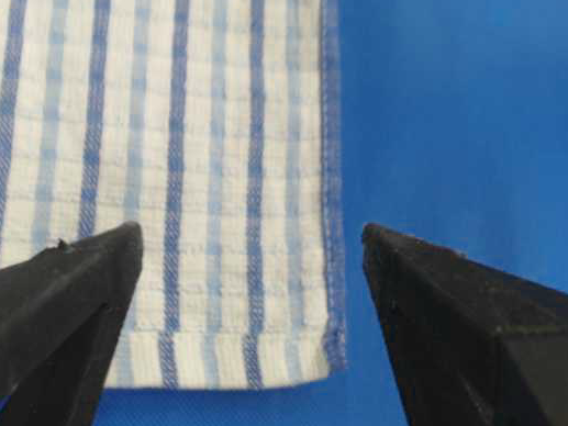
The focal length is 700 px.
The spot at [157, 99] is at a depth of 232 mm.
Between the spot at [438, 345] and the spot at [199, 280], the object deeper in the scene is the spot at [199, 280].
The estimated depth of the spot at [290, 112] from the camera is 249 mm.
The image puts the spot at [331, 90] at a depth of 256 mm.
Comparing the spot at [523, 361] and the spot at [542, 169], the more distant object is the spot at [542, 169].
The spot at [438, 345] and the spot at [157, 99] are 147 mm apart.
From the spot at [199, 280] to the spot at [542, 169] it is 142 mm.
